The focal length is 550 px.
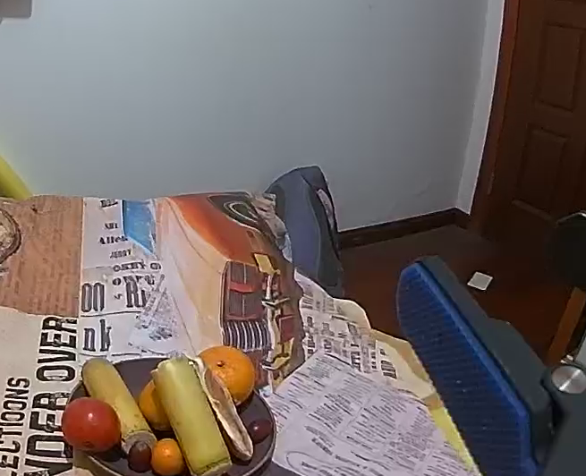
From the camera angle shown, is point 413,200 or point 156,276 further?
point 413,200

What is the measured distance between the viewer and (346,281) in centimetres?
200.4

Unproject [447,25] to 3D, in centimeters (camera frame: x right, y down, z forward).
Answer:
(66.4, -82.1, 207.7)

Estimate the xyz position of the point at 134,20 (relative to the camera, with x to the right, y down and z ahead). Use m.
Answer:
(-0.434, -0.603, 1.396)

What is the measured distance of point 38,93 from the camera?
133.9 cm

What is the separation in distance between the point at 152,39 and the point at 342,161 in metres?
0.871

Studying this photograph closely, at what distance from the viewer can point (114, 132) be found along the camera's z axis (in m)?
1.509

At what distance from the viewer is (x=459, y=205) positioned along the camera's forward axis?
2.555m

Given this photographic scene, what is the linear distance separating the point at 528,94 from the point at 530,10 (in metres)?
0.345

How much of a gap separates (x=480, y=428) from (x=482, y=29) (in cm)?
244.2

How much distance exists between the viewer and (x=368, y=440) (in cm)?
53.0

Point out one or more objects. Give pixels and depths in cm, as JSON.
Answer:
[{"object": "newspaper-print cloth", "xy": [29, 431], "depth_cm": 44.4}]

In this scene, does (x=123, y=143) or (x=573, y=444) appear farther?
(x=123, y=143)

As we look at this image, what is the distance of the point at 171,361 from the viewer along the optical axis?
456mm

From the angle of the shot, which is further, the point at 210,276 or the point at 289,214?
the point at 289,214

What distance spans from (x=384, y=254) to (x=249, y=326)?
5.238 ft

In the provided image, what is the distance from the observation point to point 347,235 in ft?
7.244

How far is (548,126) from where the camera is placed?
2057 millimetres
